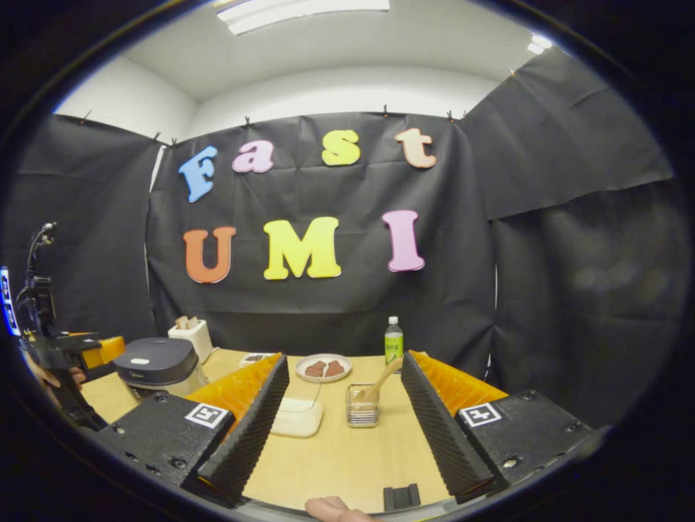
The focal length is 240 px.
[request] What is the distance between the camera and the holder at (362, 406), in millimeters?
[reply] 408 millimeters
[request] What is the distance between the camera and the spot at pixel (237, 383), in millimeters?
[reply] 95 millimeters
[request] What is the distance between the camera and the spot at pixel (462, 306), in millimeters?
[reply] 947 millimeters
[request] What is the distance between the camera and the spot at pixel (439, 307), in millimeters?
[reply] 968 millimeters
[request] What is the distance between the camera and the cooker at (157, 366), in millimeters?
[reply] 312 millimeters
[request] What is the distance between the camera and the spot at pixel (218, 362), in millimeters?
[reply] 733 millimeters
